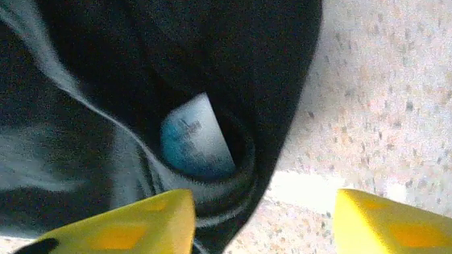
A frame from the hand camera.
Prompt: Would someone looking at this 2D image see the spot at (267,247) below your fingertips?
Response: Yes.

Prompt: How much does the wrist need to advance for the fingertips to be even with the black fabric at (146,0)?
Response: Roughly 9.1 centimeters ahead of the tips.

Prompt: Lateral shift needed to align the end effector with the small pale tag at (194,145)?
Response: Estimate: 3.0 centimeters to the left.

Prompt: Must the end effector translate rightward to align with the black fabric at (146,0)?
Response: No

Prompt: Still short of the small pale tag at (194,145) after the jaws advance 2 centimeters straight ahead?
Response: Yes

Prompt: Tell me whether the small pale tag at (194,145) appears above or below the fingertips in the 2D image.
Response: The small pale tag at (194,145) appears above the fingertips in the 2D image.

